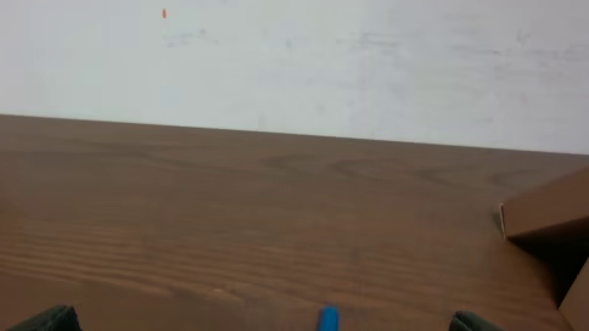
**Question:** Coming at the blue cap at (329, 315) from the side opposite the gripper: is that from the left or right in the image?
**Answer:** Right.

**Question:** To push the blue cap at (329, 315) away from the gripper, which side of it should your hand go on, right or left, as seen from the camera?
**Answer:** Left.

